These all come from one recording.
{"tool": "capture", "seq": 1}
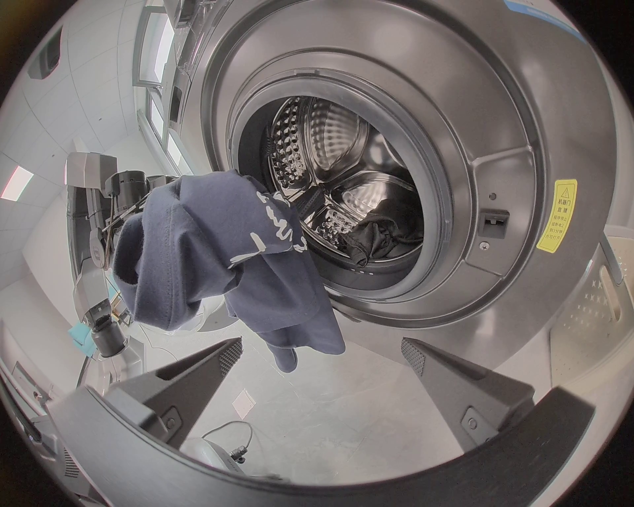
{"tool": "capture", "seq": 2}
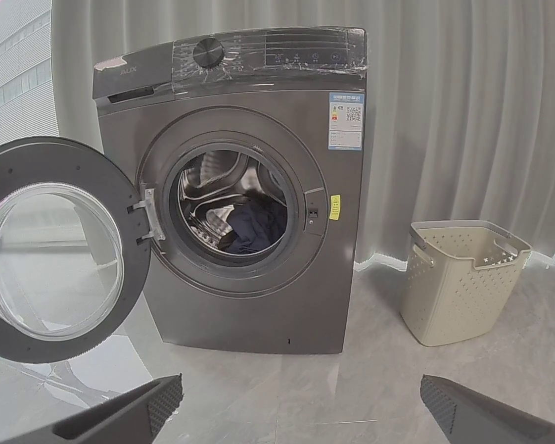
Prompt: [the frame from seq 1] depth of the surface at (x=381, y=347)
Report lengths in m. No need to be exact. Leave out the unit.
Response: 0.39

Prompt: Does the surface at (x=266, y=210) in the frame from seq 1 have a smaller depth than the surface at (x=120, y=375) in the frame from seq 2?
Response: yes

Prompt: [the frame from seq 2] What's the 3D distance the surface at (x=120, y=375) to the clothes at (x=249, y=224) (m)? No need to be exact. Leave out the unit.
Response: 0.63

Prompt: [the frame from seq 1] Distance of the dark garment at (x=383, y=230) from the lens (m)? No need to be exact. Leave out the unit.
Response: 0.35

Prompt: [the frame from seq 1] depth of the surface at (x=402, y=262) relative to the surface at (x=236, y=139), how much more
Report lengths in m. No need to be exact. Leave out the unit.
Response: 0.07

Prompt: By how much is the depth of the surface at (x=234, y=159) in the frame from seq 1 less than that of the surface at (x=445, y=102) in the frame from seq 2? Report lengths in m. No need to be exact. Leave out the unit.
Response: 0.69

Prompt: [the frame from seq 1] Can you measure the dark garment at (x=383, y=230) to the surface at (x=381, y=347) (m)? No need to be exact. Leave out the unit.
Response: 0.29

